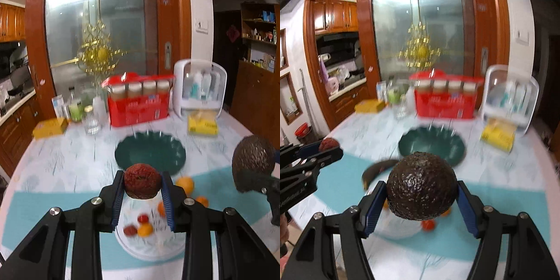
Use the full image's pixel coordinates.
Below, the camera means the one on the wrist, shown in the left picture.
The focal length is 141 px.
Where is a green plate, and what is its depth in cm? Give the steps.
Pixel: (134, 151)
Opposite edges: (116, 147), (185, 155)
Size in the image = sqrt((185 - 116)^2 + (155 - 147)^2) = 69 px
Actual size: about 24.3 cm
Distance = focal length * actual size / size in the image = 141 * 24.3 / 69 = 49.7 cm
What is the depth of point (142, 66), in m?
0.707
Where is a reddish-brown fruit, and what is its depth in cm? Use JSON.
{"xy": [142, 184], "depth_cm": 10.1}
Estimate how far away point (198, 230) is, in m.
0.054
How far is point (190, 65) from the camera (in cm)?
58.2
